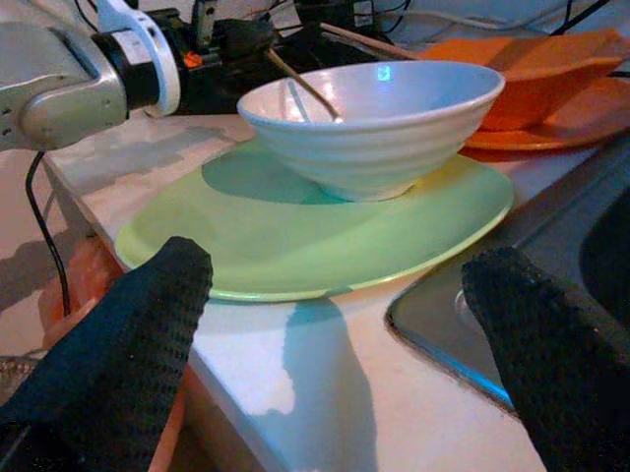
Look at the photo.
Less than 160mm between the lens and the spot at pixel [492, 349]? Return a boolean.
true

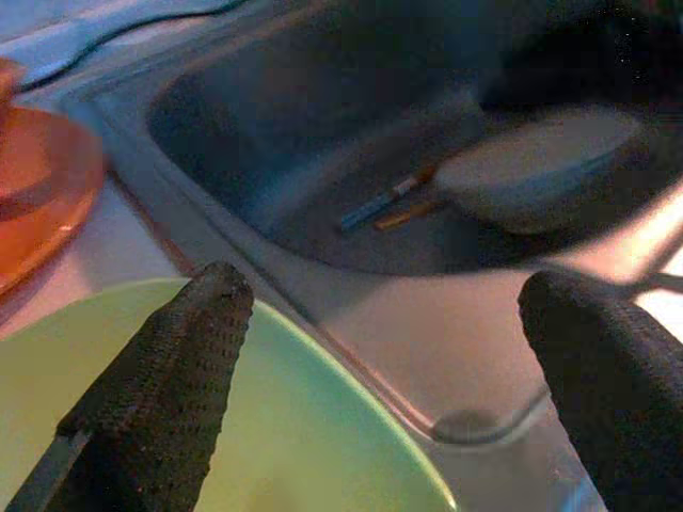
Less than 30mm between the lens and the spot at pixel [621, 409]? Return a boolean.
false

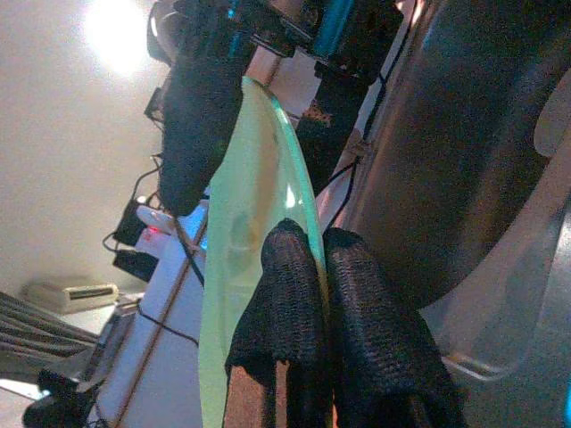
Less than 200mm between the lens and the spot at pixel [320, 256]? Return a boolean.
true

